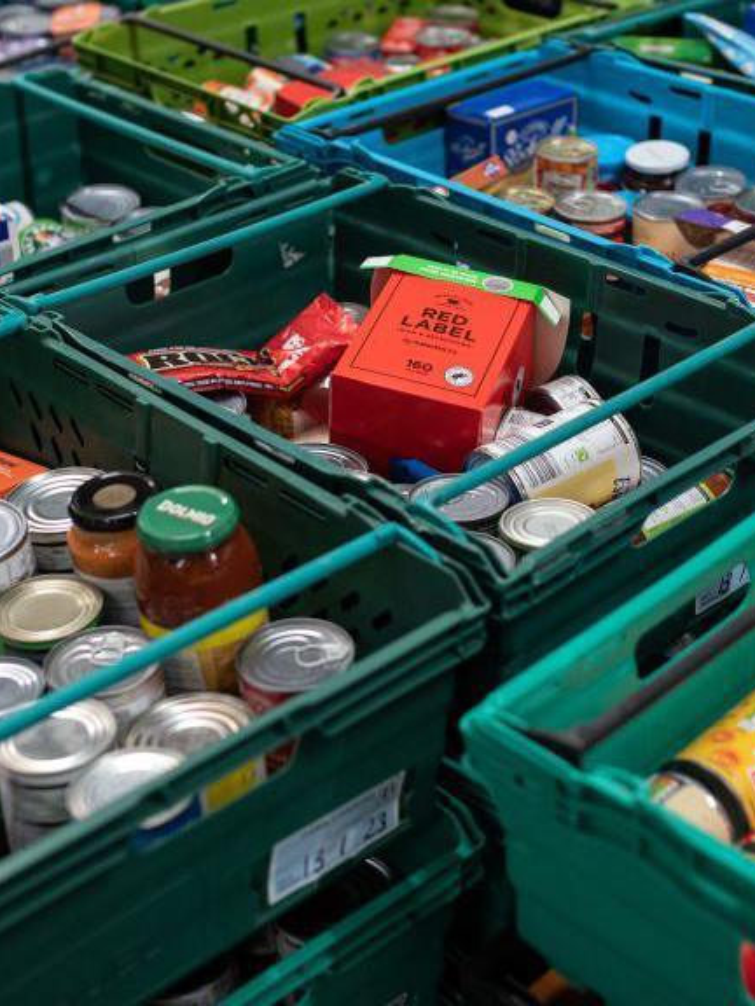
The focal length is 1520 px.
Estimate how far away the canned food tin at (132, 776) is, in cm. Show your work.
Opposite edges: (65, 803), (199, 803)
True size ≈ 15.1 cm
Size in pixels = 199 - 65 = 134 px
Distance from the camera = focal length · true size / size in pixels = 1520 · 15.1 / 134 = 171.3 cm
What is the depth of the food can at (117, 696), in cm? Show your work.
Opposite edges: (45, 674), (164, 674)
True size ≈ 15.0 cm
Size in pixels = 164 - 45 = 119 px
Distance from the camera = focal length · true size / size in pixels = 1520 · 15.0 / 119 = 191.6 cm
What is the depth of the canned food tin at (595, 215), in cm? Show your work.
Opposite edges: (556, 199), (628, 220)
True size ≈ 15.2 cm
Size in pixels = √((628 - 556)² + (220 - 199)²) = 75 px
Distance from the camera = focal length · true size / size in pixels = 1520 · 15.2 / 75 = 308.1 cm
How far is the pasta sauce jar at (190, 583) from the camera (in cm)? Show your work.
Opposite edges: (192, 485), (209, 691)
True size ≈ 26.8 cm
Size in pixels = √((209 - 192)² + (691 - 485)²) = 207 px
Distance from the camera = focal length · true size / size in pixels = 1520 · 26.8 / 207 = 196.8 cm
